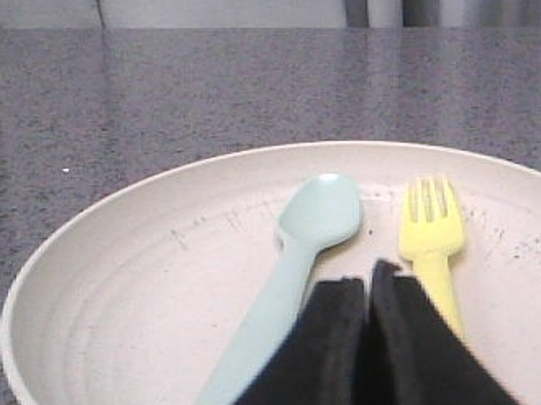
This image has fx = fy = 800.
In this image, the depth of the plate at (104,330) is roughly 27 cm.
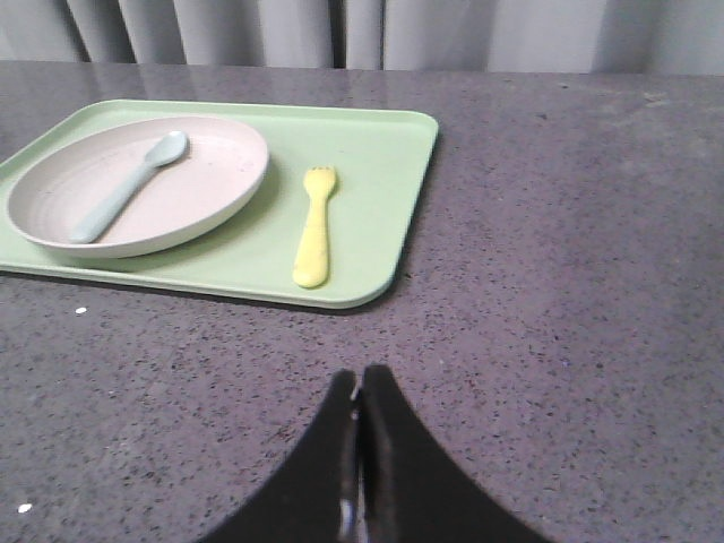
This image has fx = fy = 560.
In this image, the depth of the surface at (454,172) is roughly 46 cm.
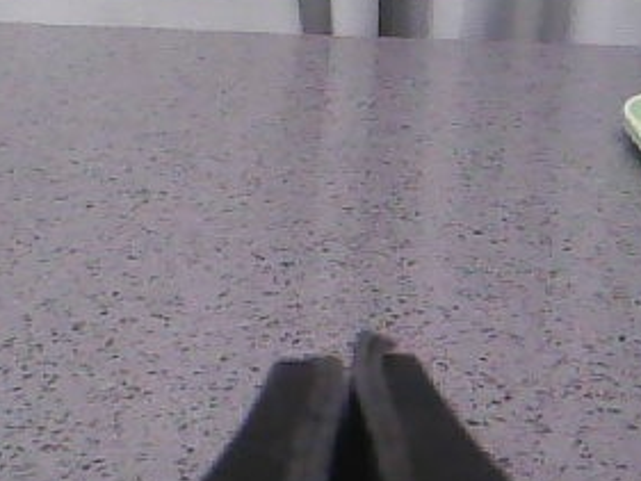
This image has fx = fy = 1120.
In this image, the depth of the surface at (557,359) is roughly 31 cm.
